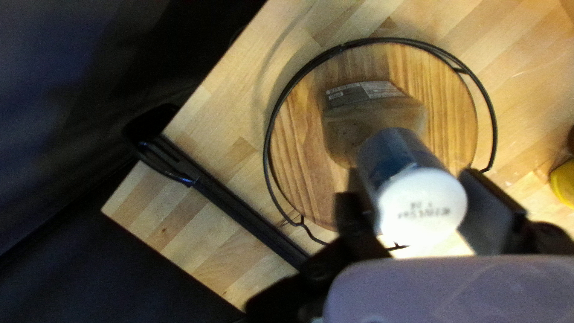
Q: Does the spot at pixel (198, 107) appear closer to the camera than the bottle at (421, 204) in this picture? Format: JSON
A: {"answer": false}
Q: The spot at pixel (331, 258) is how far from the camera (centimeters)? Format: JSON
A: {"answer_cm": 10.8}
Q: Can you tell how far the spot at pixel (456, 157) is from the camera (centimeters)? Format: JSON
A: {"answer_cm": 35.2}
